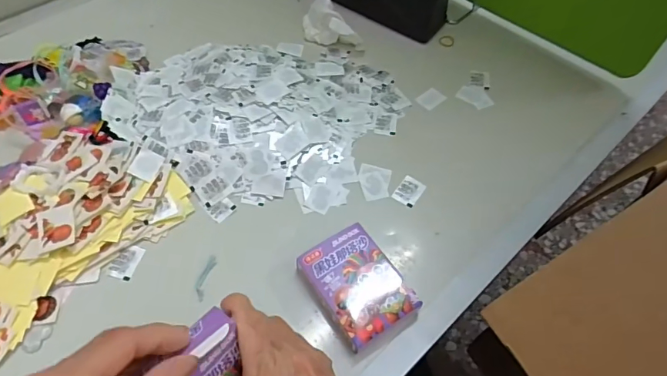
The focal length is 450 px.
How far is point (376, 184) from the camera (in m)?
0.46
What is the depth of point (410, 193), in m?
0.45
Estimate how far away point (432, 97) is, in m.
0.53
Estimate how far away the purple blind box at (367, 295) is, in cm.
38.3
